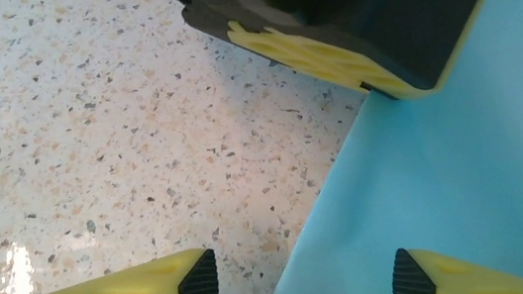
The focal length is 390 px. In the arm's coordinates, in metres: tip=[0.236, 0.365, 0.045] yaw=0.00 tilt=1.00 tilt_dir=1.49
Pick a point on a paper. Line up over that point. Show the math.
Paper: pixel (490, 170)
Where the gripper would land: (290, 290)
Offset right in the picture ≈ 0.078 m
Offset up in the picture ≈ 0.044 m
Picture right, in the arm's axes = (cos(yaw), sin(yaw)) = (cos(0.00), sin(0.00)) = (1.000, 0.000)
Picture up, in the arm's axes = (-sin(yaw), cos(yaw)) = (0.000, 1.000)
Move = offset right * picture right + offset up * picture up = 0.078 * (1.000, 0.000) + 0.044 * (0.000, 1.000) = (0.078, 0.044) m
Target = tip + move = (0.236, 0.365) + (0.078, 0.044) = (0.314, 0.409) m
Distance to move = sqrt(0.078^2 + 0.044^2) = 0.090 m
Lined up already (within 0.02 m)? 0.090 >= 0.02, so no
